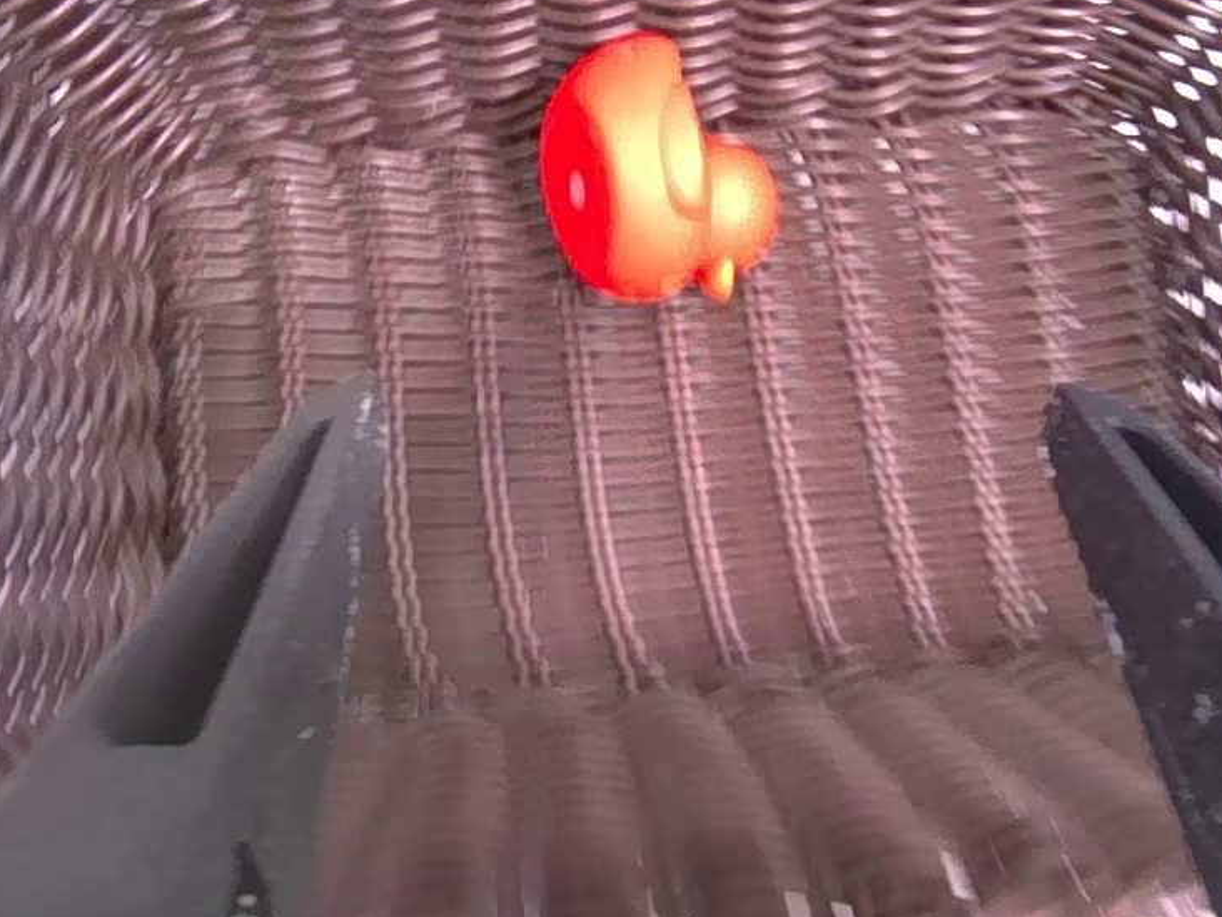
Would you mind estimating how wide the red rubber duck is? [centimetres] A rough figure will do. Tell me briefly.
About 4 centimeters across.
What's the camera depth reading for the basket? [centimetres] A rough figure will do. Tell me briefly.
It's about 24 centimeters away.
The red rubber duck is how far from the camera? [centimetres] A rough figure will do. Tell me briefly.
The camera is 21 centimeters from the red rubber duck.
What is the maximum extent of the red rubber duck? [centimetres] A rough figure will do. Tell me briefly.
6 centimeters end to end.
